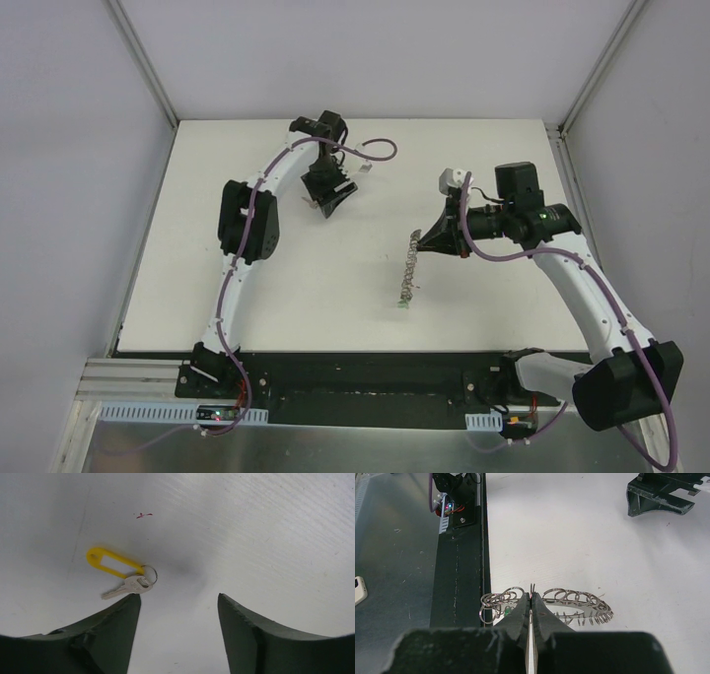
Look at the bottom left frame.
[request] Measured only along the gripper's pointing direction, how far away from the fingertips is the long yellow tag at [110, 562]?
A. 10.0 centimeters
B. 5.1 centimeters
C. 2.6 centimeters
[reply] C.
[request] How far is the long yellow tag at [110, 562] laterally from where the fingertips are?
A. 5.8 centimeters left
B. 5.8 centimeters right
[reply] A.
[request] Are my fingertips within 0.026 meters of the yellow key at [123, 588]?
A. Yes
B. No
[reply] B.
